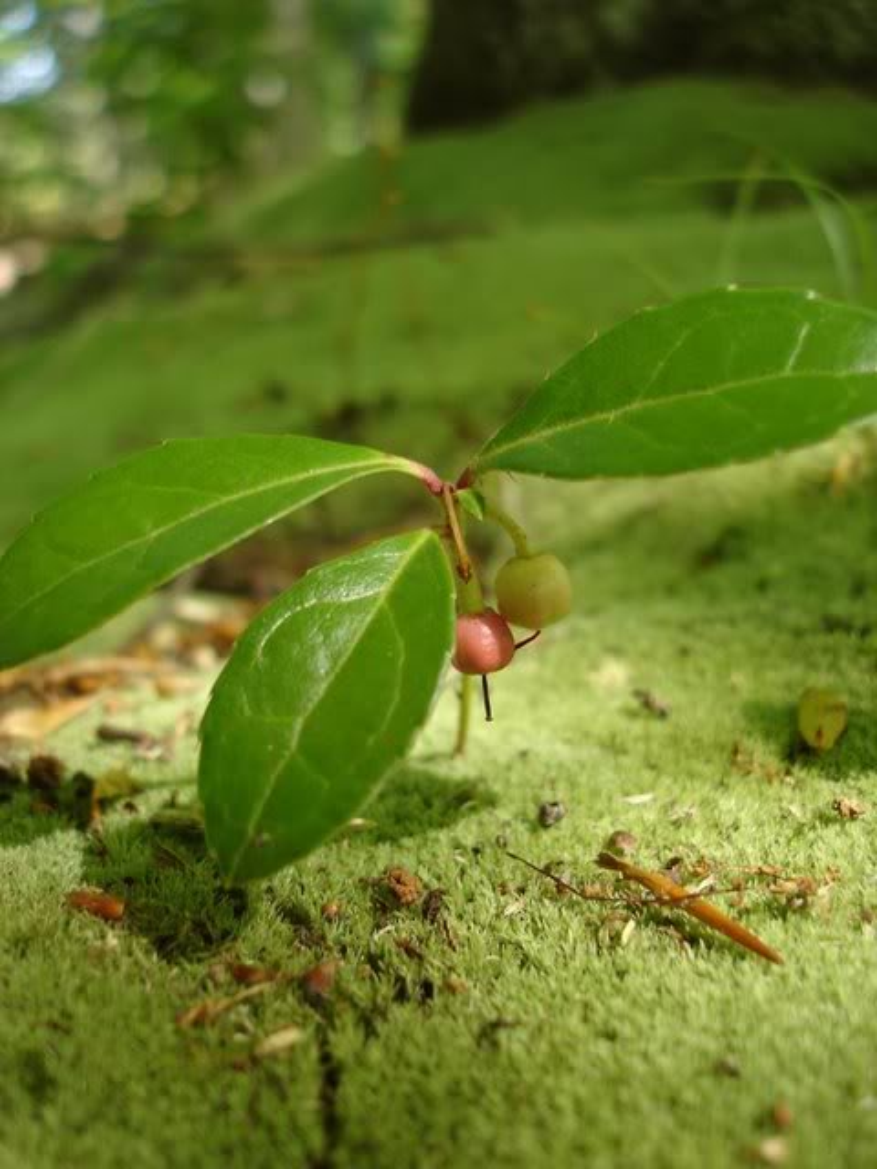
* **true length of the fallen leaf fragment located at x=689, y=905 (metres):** 0.018
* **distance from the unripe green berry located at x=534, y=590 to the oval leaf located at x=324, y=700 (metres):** 0.025
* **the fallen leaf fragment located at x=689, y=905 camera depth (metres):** 0.122
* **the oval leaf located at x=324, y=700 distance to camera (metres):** 0.113
